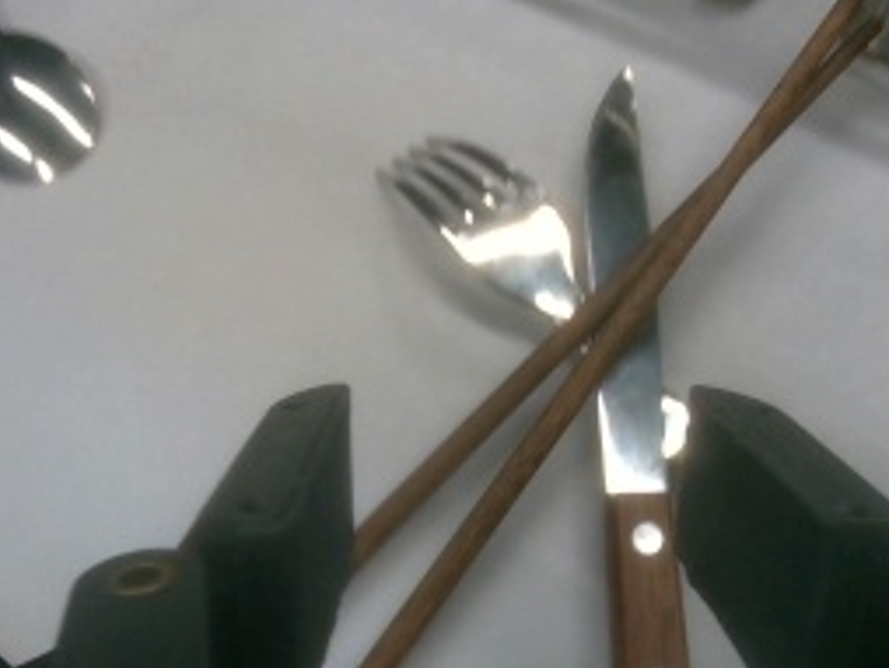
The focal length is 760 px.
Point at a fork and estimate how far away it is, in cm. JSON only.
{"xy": [491, 215], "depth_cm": 17.5}
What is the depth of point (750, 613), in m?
0.083
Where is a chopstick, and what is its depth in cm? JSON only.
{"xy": [614, 309], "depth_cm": 16.7}
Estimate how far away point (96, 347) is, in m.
0.187
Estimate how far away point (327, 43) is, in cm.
21.8
